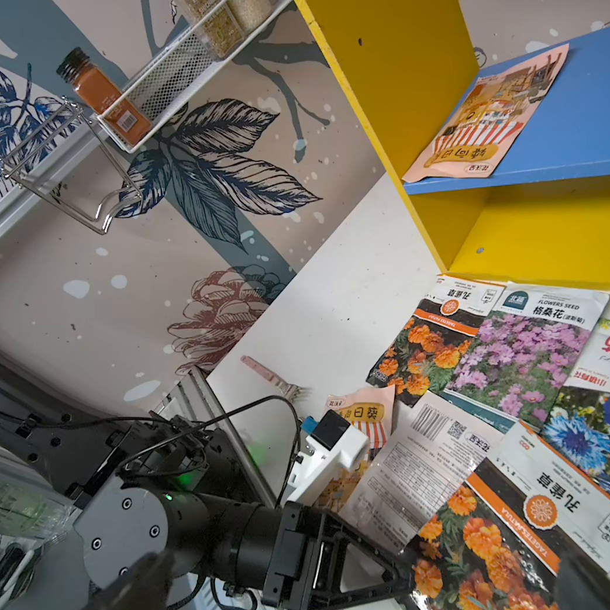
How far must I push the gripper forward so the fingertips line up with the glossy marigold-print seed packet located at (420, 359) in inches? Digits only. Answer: 14.2
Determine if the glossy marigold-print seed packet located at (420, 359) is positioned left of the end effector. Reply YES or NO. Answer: NO
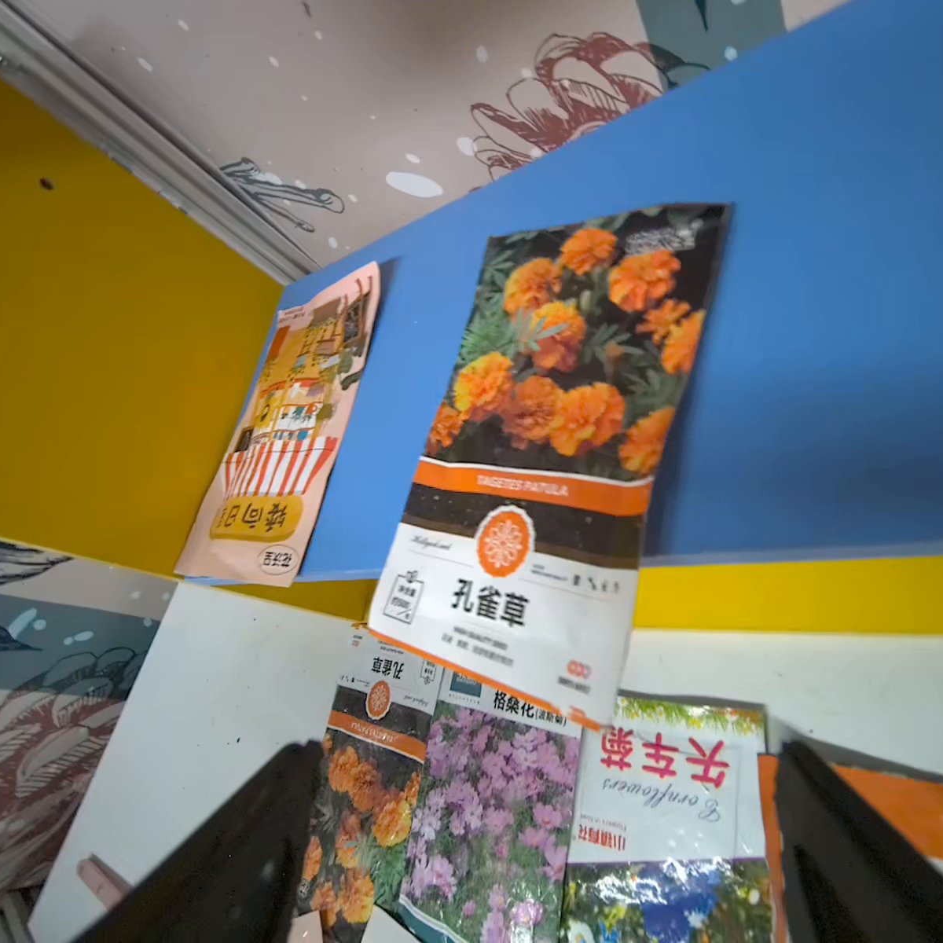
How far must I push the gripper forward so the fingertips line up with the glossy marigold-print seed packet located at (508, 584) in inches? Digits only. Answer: 3.3
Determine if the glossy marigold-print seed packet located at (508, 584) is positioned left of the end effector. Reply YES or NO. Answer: YES
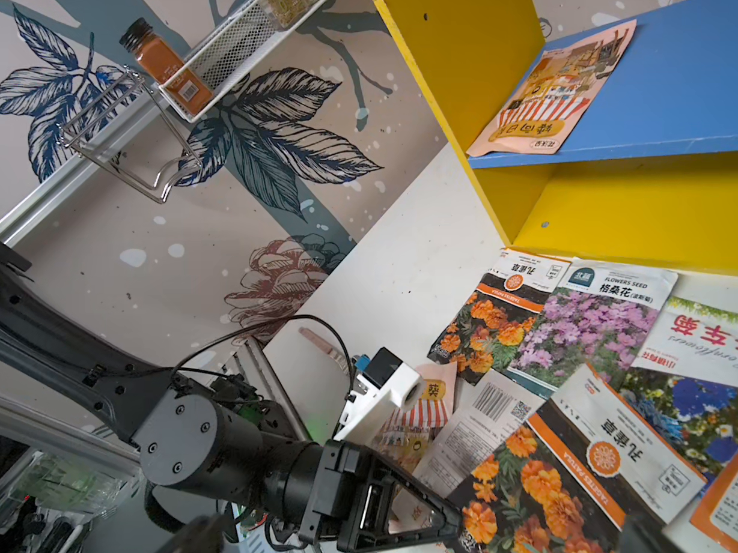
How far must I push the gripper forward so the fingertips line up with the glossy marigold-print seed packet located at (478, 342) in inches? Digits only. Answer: 13.6
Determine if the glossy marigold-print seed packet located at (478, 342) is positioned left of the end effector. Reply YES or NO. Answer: NO
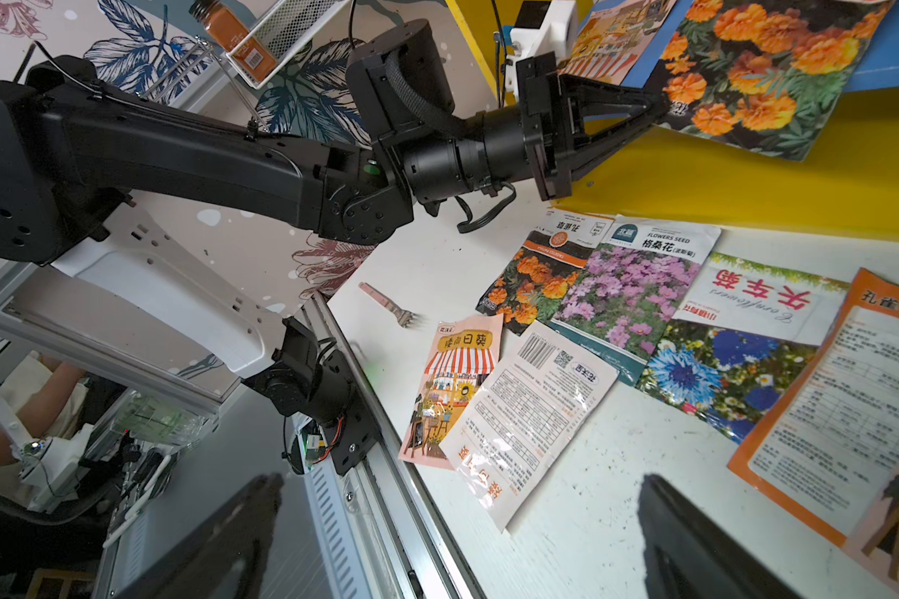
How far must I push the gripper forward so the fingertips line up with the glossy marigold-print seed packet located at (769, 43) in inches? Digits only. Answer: 9.4
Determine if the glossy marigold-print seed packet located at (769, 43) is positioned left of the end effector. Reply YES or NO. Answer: NO
